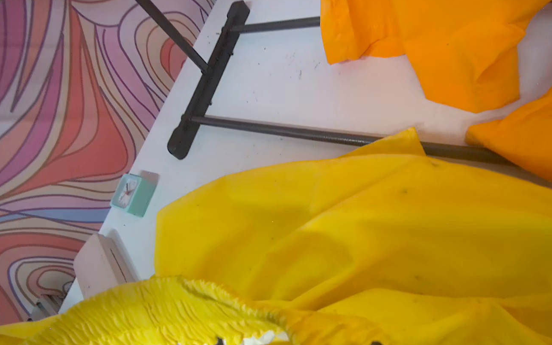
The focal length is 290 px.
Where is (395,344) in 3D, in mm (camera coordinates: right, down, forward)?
(54, 73, 122)

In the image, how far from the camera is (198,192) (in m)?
0.295

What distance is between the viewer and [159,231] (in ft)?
0.893

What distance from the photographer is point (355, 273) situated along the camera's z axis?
0.177 m

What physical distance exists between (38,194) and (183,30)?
17.20 inches

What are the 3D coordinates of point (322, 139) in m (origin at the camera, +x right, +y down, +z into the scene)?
(0.062, -0.039, 0.383)

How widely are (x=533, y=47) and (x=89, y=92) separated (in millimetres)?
697

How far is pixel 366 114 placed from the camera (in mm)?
375

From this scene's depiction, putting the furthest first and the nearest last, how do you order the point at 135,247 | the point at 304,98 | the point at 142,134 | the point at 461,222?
the point at 142,134 → the point at 135,247 → the point at 304,98 → the point at 461,222

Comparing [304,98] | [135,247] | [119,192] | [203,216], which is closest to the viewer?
[203,216]

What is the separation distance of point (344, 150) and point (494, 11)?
0.198m

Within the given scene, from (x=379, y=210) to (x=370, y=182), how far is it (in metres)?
0.032

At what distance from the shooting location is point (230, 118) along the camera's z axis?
19.95 inches

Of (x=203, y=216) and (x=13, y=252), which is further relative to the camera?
(x=13, y=252)

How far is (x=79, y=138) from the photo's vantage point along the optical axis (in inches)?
23.20

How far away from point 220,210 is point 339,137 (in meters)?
0.177

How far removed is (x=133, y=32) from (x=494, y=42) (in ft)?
2.085

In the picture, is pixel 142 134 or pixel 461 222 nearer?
pixel 461 222

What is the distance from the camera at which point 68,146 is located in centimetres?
57.8

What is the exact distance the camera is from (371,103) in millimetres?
378

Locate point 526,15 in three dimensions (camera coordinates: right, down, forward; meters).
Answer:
(0.226, -0.131, 0.251)

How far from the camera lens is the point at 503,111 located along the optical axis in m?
0.290

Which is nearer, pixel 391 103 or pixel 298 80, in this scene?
pixel 391 103
